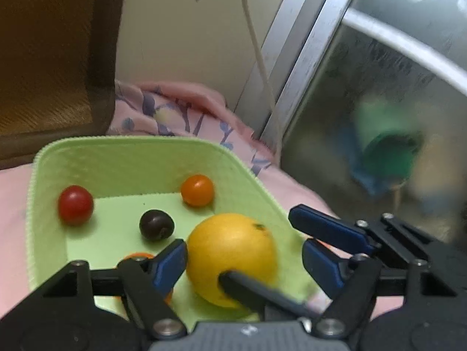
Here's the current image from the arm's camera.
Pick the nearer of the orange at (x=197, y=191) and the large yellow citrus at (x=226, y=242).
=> large yellow citrus
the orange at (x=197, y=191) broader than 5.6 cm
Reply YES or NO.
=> NO.
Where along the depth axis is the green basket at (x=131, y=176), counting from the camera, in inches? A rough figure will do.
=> 9
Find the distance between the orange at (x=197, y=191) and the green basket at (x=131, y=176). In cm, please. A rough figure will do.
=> 6
